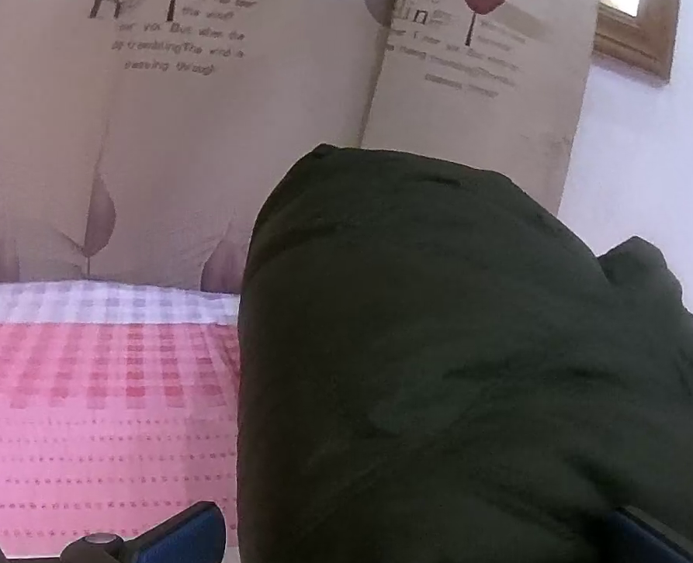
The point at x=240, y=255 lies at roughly 54.8 centimeters from the camera.
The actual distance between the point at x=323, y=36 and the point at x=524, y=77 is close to 20.4 centimeters.
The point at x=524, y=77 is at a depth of 54.8 centimeters.
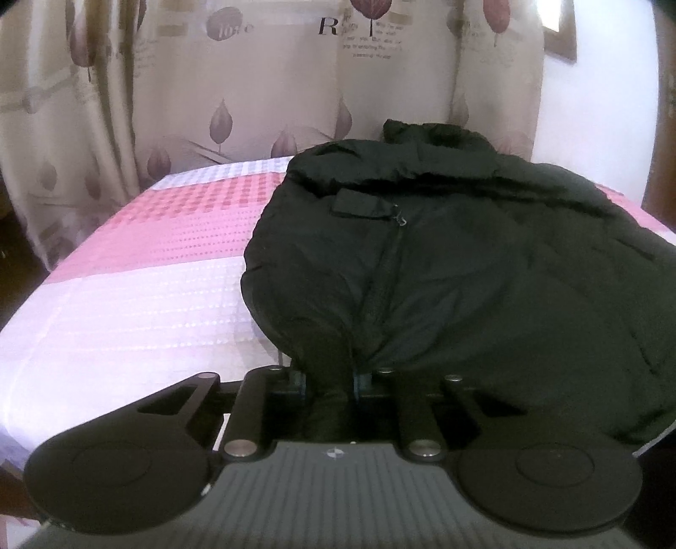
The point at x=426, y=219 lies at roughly 31.0 centimeters from the camera.
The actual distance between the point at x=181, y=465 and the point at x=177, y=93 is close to 66.2 centimeters.
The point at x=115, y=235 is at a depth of 34.6 centimeters.
